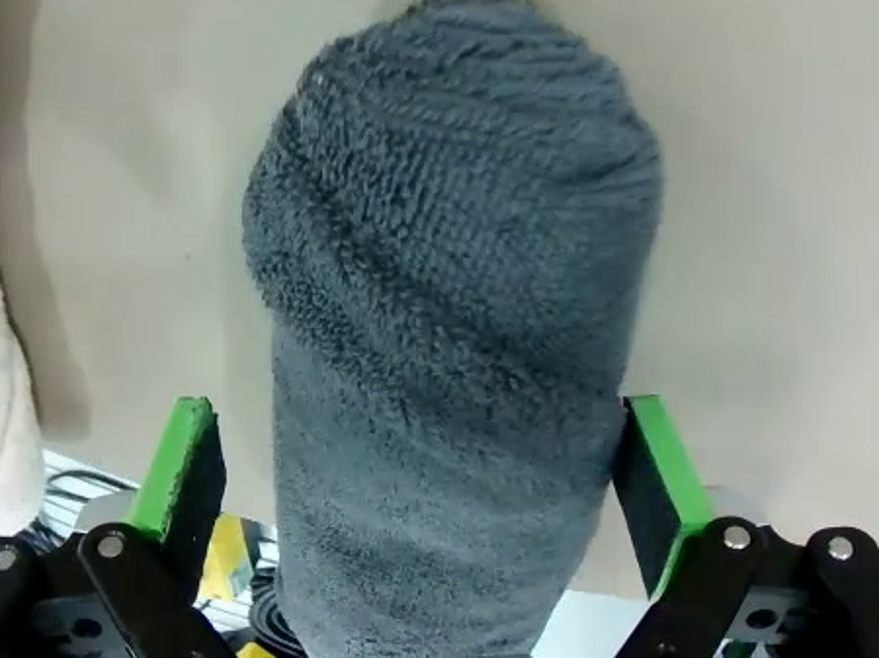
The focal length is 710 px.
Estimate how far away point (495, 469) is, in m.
0.12
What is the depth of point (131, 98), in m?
0.18
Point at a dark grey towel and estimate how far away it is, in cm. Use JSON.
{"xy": [452, 303], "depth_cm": 11.6}
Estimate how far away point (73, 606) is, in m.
0.08
